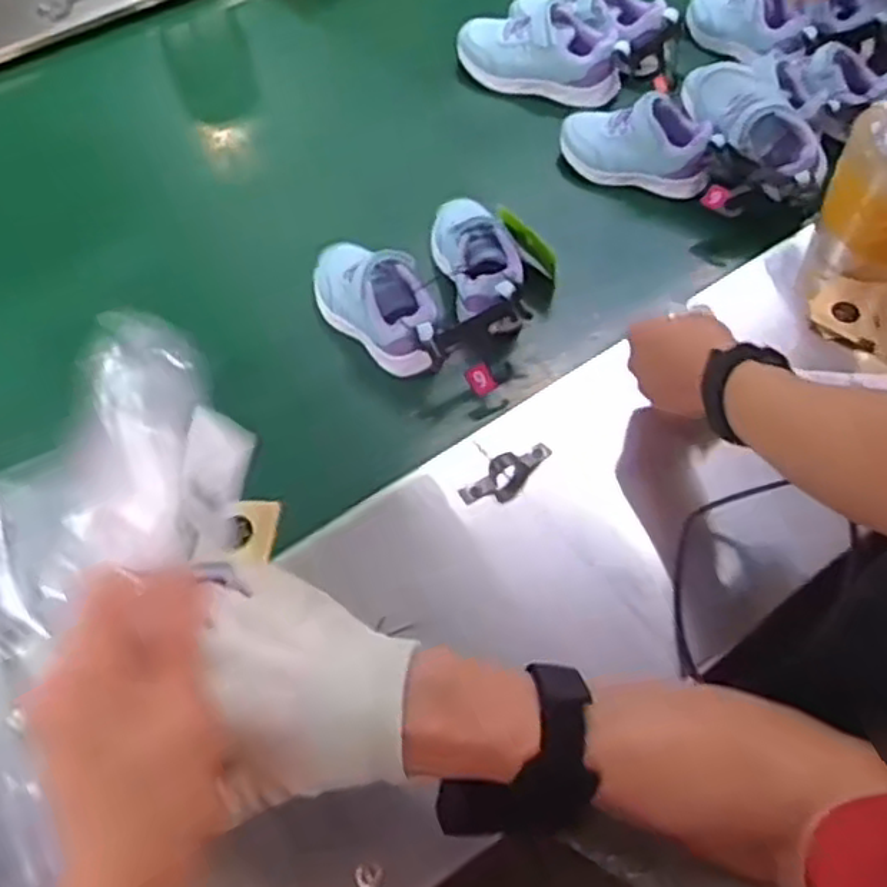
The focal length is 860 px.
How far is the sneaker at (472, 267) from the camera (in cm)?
77.2
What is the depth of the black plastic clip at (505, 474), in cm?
65.3
